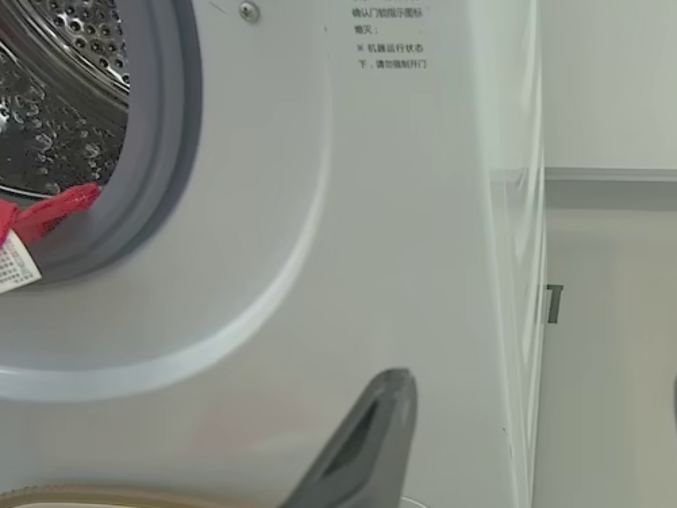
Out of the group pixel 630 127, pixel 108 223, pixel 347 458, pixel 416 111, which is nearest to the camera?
pixel 347 458

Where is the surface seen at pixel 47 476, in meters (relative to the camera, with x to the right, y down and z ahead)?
(-0.196, 0.154, 0.504)

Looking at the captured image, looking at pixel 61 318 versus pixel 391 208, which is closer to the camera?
pixel 391 208

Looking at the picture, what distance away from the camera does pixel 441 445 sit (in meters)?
0.392

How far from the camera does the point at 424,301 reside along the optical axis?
1.094 ft

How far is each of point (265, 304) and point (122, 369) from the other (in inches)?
4.78

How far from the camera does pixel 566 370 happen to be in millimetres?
674

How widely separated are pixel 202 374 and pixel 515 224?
197 millimetres

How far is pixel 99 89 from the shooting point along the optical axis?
0.724 metres

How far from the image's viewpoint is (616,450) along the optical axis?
22.44 inches

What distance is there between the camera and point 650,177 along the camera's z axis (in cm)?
87.5

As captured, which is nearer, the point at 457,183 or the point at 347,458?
the point at 347,458

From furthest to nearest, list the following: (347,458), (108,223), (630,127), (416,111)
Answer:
(630,127) → (108,223) → (416,111) → (347,458)

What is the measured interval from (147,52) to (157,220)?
0.089 m

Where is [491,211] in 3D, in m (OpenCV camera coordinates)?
(0.068, -0.020, 0.300)

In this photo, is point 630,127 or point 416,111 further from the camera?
point 630,127

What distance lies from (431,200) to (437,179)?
0.011 meters

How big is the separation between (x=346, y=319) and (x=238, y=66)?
0.419 feet

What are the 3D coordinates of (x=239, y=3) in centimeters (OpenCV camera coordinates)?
(-3.7, -9.9, 29.4)

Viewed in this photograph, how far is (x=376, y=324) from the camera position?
35.0 centimetres

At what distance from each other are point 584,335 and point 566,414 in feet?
0.409

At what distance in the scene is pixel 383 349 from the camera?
35.9cm

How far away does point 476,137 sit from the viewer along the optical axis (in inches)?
10.97
